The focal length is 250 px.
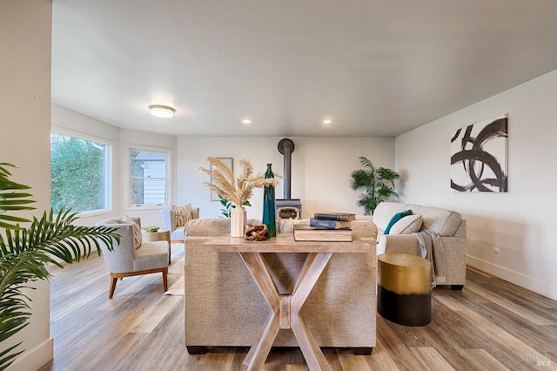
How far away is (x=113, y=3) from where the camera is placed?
1.63m

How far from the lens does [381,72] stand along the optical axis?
8.38ft

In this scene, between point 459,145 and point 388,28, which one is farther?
point 459,145

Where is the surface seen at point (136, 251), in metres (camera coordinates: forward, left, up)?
(2.67, 1.53, -0.71)

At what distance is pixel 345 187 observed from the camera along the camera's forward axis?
5.79 m

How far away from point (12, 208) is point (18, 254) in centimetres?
18

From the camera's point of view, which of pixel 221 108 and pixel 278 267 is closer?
pixel 278 267

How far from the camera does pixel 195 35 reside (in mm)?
1955

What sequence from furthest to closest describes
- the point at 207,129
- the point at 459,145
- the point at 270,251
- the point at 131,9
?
the point at 207,129, the point at 459,145, the point at 131,9, the point at 270,251

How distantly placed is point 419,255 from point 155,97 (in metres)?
3.82

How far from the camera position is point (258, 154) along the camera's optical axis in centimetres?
584

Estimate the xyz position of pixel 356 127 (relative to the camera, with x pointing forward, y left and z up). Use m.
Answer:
(4.88, -1.53, 1.14)

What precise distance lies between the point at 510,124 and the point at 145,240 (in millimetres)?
4911

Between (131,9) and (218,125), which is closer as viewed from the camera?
(131,9)

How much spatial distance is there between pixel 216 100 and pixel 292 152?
2.66 m

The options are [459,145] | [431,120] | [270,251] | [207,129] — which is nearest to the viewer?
[270,251]

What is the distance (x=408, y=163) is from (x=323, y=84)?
3.31 m

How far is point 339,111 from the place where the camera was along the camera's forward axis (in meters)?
3.89

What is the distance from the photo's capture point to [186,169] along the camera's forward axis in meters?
5.91

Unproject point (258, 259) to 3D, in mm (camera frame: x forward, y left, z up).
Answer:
(1485, 117, -441)

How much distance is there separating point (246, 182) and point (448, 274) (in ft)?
8.49

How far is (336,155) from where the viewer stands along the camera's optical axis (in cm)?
579

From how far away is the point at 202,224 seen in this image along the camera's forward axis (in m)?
1.77
